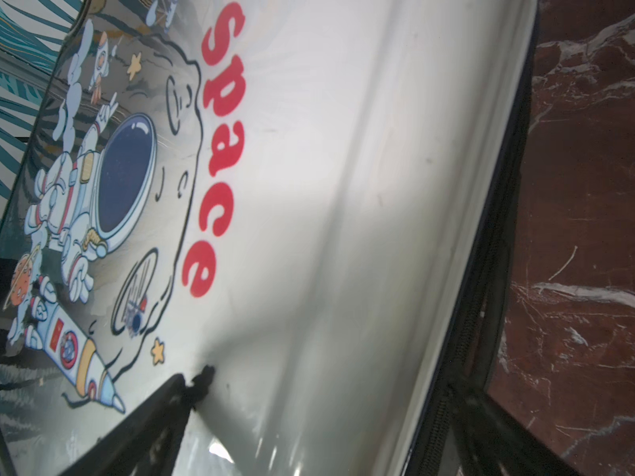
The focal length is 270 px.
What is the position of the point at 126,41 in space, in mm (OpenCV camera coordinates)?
(-120, -115, 166)

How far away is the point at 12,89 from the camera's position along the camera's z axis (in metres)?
0.592

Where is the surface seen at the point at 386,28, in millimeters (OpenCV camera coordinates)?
(18, -52, 70)

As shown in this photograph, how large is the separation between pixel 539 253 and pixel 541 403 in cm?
11.8

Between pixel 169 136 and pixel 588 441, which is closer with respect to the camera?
pixel 169 136

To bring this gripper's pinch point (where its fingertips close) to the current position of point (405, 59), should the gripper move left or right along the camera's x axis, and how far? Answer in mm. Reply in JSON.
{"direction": "right", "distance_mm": 22}

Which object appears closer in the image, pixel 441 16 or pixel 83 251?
pixel 441 16

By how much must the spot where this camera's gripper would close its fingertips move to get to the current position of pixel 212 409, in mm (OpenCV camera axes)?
(-40, 12, 7)

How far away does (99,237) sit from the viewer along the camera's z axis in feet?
0.498

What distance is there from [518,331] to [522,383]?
40 mm

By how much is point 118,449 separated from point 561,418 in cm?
30.4

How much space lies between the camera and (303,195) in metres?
0.083

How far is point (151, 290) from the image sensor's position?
12.9 cm

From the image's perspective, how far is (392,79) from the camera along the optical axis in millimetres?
69

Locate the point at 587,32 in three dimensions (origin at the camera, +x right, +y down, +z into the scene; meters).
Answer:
(0.254, -0.179, 0.249)

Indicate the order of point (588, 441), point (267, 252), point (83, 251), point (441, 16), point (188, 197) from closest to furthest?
point (441, 16), point (267, 252), point (188, 197), point (83, 251), point (588, 441)

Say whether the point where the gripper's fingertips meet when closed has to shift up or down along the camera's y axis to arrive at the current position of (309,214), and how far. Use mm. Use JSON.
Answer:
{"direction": "up", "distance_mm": 56}

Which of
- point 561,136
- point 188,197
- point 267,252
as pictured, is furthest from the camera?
point 561,136

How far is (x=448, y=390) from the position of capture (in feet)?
0.279

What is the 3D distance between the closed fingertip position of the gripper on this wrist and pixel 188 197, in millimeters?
90

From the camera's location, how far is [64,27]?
0.489 metres

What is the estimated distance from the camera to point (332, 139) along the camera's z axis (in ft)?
0.254

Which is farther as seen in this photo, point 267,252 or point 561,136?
point 561,136

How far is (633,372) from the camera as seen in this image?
0.205 metres

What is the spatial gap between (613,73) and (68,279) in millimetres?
449

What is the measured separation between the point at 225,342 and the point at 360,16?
0.111 m

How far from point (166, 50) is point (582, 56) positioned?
13.84 inches
